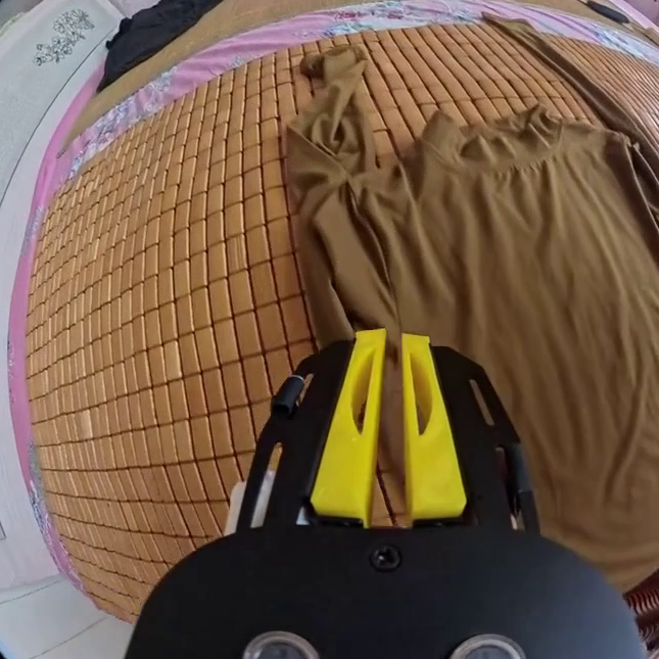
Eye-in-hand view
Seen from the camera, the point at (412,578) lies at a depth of 4 cm.
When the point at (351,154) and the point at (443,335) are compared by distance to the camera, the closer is the point at (443,335).
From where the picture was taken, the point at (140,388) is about 30 cm away.
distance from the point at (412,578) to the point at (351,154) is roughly 34 cm
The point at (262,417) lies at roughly 26 cm from the camera.
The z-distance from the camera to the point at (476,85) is 27 cm.
